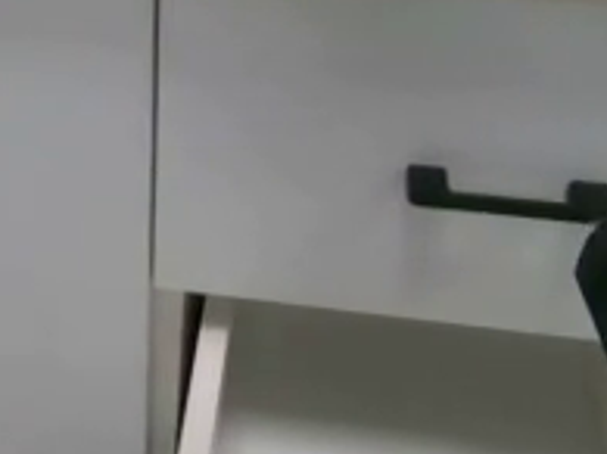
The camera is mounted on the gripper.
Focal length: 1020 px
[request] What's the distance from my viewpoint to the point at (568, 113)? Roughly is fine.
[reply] 21 inches
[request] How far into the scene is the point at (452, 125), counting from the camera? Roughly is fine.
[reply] 22 inches
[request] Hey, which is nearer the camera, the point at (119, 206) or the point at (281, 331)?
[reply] The point at (119, 206)
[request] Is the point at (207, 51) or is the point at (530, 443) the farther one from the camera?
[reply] The point at (530, 443)
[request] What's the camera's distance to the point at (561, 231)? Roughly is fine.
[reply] 23 inches
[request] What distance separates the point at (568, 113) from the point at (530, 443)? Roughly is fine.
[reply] 13 inches
